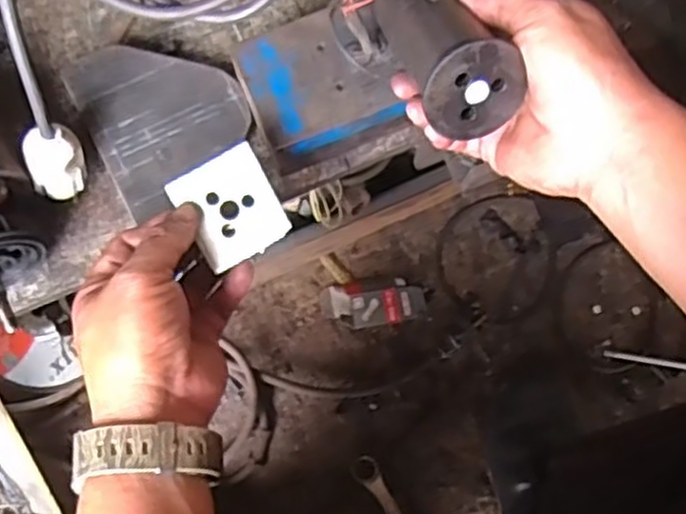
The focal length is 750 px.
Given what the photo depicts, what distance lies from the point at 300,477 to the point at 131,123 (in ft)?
1.349

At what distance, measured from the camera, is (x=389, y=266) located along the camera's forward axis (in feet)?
2.697

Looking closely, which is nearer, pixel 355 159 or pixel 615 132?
pixel 615 132

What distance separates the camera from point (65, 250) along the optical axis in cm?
50.9

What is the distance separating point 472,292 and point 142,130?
0.430 metres

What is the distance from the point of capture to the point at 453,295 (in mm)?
814

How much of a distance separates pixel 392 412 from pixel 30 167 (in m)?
0.448

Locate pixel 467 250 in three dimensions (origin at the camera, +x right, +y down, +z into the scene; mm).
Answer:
(137, -6, 833)

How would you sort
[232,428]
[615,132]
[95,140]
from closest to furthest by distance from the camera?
1. [615,132]
2. [95,140]
3. [232,428]

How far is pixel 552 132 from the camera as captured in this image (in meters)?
0.393

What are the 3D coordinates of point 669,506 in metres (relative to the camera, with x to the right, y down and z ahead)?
(0.232, 0.178, 0.521)

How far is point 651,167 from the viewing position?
0.363 metres

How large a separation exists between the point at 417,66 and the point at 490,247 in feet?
1.441

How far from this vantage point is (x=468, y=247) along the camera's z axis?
0.835 m

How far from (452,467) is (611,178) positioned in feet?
1.537

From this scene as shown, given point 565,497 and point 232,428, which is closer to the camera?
point 565,497

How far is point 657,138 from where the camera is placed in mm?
362

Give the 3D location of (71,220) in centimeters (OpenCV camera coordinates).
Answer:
(-18.7, -2.5, 51.4)

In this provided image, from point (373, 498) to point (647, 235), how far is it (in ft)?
1.531

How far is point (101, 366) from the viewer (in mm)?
371

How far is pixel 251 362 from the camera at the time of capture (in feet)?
2.602

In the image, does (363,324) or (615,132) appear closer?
(615,132)

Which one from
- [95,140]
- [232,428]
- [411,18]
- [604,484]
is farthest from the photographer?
[232,428]
